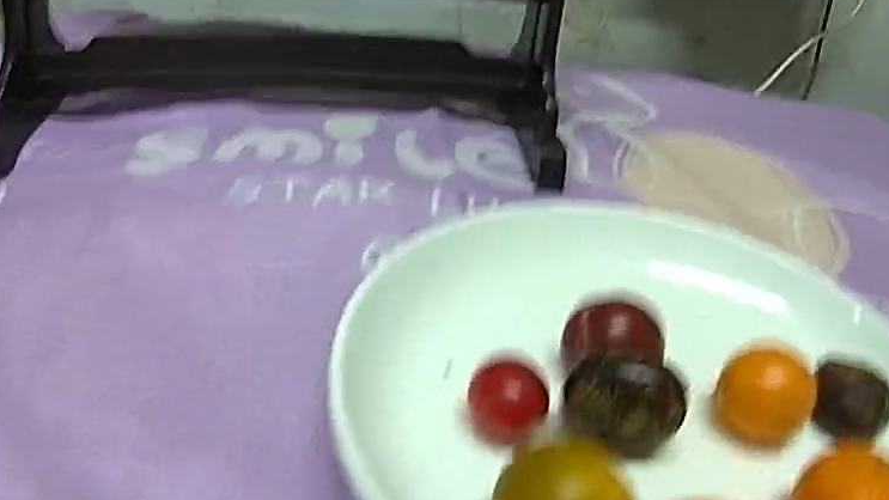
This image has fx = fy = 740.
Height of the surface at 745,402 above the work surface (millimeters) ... 22
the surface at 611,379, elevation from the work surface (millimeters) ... 33
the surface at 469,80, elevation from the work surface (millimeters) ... 25
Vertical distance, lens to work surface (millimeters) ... 189
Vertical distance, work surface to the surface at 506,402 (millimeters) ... 19
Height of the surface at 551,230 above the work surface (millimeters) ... 19
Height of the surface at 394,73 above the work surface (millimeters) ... 26
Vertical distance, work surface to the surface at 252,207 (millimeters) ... 0
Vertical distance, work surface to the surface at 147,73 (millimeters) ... 25
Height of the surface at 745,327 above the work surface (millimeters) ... 0
